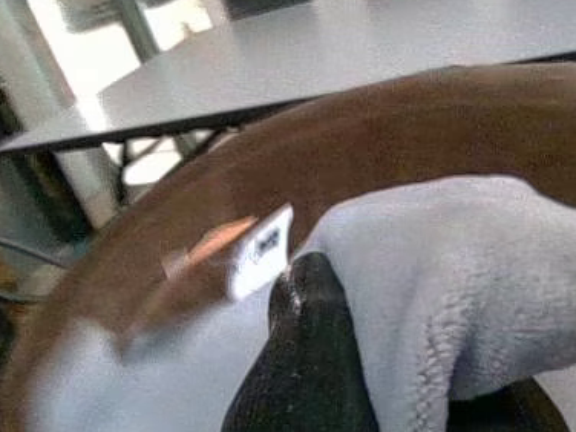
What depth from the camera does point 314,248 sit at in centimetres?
8.7

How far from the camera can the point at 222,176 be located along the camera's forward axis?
0.67 metres

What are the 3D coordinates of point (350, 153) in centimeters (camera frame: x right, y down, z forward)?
(6.2, -6.1, 61.3)

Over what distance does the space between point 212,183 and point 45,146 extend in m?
0.45

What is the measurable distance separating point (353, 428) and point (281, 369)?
0.035 feet

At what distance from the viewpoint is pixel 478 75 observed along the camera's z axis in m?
0.58

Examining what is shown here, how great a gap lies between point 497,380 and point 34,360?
0.62m

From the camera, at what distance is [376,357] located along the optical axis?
0.06 m

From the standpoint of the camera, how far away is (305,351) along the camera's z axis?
64 mm

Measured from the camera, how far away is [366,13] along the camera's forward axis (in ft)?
3.33

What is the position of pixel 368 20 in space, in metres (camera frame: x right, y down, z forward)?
(0.126, -0.304, 0.963)

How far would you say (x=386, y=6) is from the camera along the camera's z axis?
39.81 inches

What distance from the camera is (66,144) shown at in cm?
98.3

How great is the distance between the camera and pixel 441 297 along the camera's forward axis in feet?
0.19

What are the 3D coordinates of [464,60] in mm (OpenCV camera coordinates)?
(193, -169, 667)
